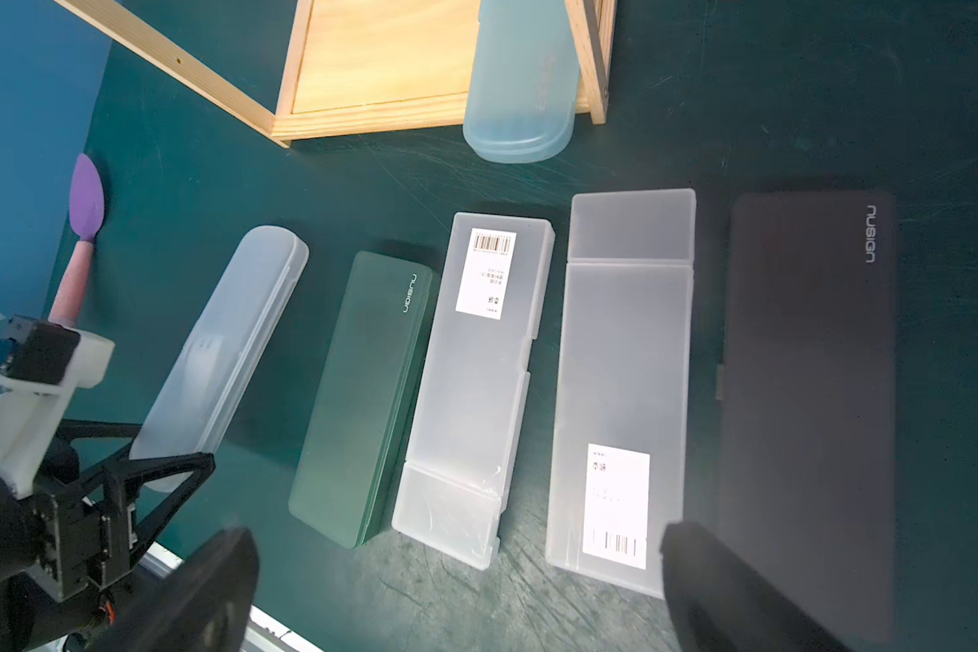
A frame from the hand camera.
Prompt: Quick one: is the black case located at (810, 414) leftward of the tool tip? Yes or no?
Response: no

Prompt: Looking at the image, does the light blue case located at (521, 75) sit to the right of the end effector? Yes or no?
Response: yes

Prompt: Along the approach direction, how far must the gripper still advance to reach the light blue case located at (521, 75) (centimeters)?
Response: roughly 27 cm

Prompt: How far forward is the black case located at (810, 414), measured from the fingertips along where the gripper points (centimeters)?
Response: roughly 11 cm

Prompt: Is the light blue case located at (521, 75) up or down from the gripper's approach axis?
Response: up

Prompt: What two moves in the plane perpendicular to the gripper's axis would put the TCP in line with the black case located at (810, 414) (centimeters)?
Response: right by 18 cm / down by 5 cm

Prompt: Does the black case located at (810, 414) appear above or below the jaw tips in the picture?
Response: above

